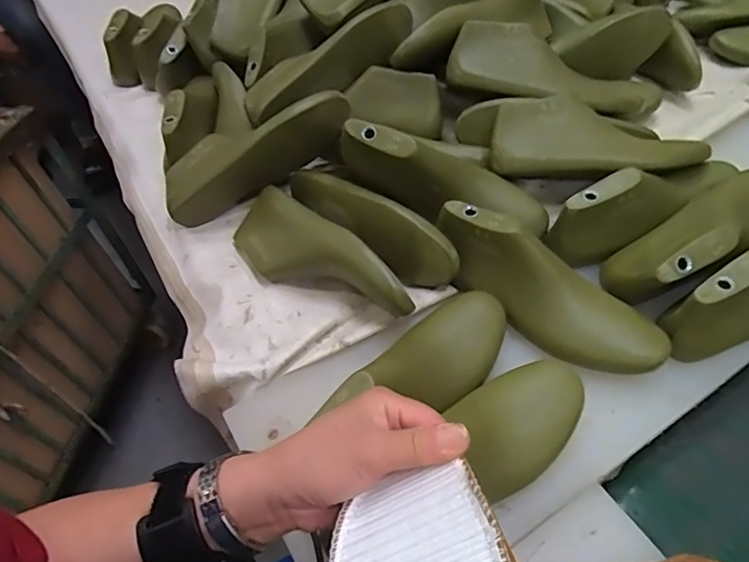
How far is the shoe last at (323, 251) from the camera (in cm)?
56.6
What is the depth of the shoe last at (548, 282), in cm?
51.5
